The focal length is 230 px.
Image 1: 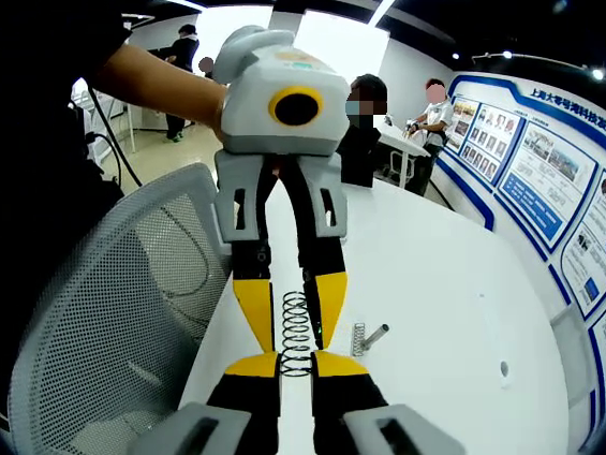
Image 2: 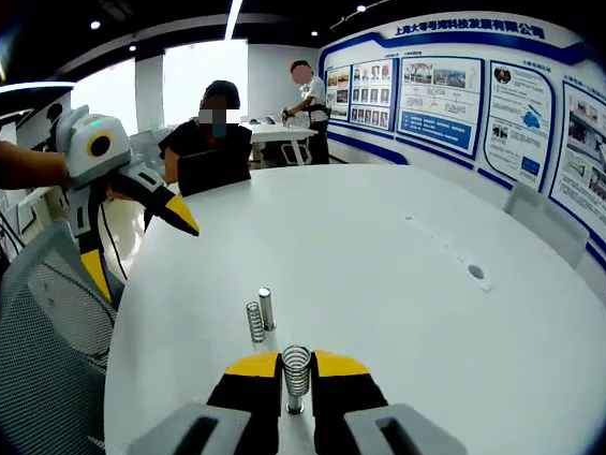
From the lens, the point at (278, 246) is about 0.39 m away.
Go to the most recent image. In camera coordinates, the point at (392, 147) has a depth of 2.72 m.
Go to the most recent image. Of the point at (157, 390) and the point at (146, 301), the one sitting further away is the point at (146, 301).
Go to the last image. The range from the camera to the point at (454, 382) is 0.16 m.
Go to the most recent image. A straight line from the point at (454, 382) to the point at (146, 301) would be 0.41 m long.
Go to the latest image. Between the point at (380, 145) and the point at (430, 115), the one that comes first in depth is the point at (430, 115).
